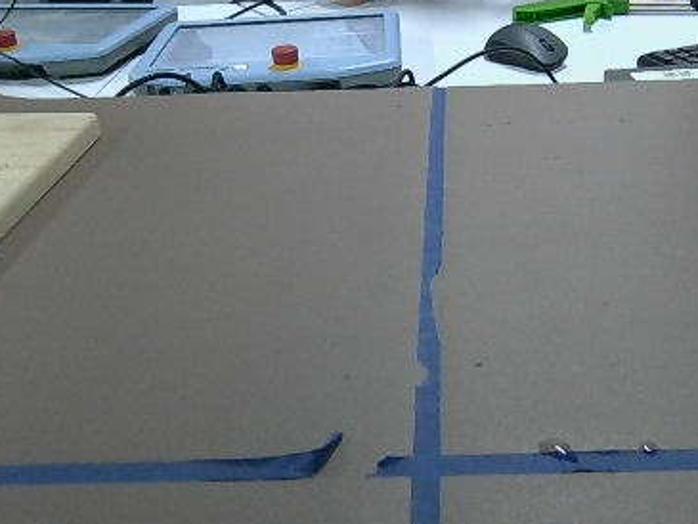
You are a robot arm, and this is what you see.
depth reading for the surface at x=308, y=507 - 31.2cm.
closest between the surface at x=402, y=163 and the surface at x=580, y=406 - The surface at x=580, y=406.
the surface at x=194, y=161 distance to camera - 57.5cm.
the surface at x=308, y=108 depth - 64.3cm.
